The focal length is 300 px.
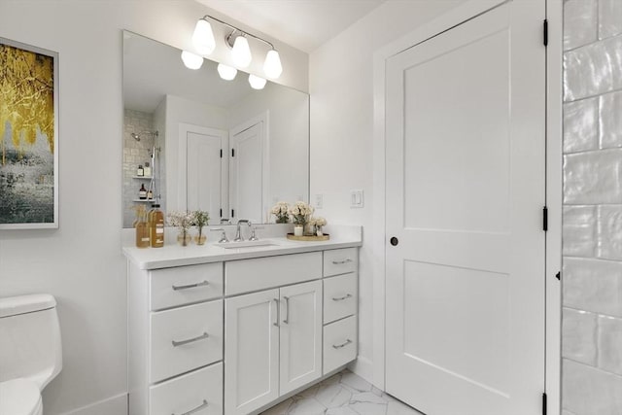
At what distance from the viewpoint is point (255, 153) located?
215 cm

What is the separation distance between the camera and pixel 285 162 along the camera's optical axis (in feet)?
7.60

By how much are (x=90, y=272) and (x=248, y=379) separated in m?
0.94

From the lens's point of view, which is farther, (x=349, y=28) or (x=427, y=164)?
(x=349, y=28)

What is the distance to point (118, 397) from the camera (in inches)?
60.8

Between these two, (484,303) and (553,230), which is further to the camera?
(484,303)

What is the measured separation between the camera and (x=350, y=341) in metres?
1.95

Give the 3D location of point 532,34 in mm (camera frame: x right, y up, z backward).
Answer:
(925, 724, -1260)

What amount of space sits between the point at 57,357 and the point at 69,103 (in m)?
1.16

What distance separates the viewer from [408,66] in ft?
5.65

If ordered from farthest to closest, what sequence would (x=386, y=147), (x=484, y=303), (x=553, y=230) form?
(x=386, y=147), (x=484, y=303), (x=553, y=230)

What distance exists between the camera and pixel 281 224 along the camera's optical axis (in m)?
2.27

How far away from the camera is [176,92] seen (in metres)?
1.82

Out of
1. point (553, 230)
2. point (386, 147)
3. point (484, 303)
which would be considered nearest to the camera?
point (553, 230)

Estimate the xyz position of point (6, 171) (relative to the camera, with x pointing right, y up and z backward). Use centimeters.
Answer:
(-131, 15, -130)

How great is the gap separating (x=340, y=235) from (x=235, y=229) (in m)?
0.72

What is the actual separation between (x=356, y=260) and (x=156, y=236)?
1.21 metres

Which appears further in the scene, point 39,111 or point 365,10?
point 365,10

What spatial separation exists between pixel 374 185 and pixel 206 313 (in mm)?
1200

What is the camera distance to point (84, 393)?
4.81 ft

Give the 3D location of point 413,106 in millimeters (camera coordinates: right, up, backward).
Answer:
(582, 573, -1709)

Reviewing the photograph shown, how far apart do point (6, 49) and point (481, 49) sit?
2.13 meters

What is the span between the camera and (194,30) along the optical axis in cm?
181
